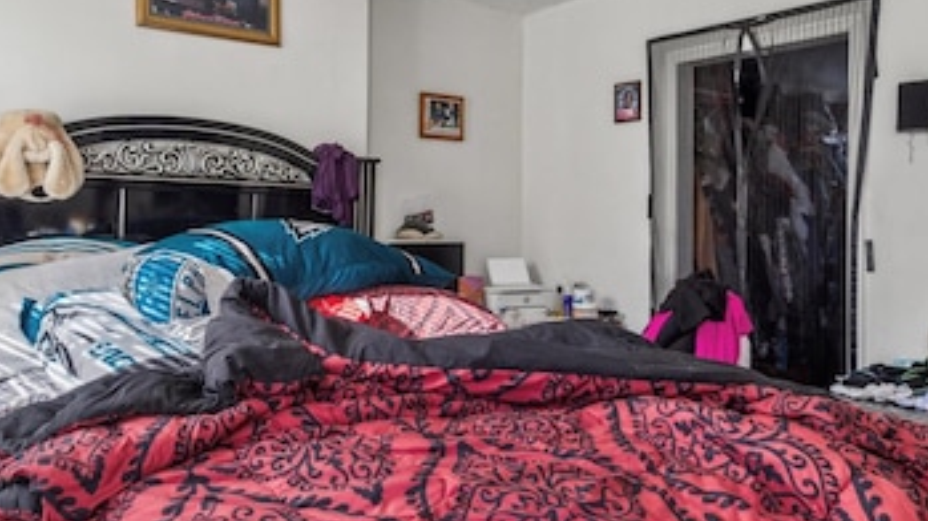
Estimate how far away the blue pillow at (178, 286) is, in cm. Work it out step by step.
Edge pixels: (125, 278), (235, 278)
Actual span ~ 31.9 cm
Apparent span = 235 - 125 = 110 px
Focal length ~ 700 px
Distance = focal length * actual span / apparent span = 700 * 31.9 / 110 = 203.0 cm
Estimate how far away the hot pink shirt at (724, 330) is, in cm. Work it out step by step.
Edge pixels: (726, 289), (726, 364)
Actual span ~ 30.6 cm
Apparent span = 364 - 289 = 75 px
Distance = focal length * actual span / apparent span = 700 * 30.6 / 75 = 285.6 cm
